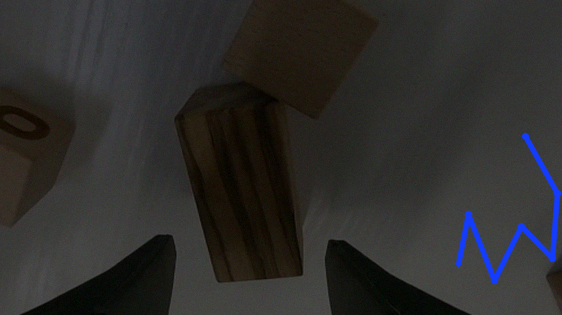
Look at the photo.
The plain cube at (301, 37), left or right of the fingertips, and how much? 0.6 inches to the right.
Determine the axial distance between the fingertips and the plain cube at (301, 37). About 0.7 inches.
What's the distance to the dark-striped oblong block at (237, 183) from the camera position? About 5.1 inches.
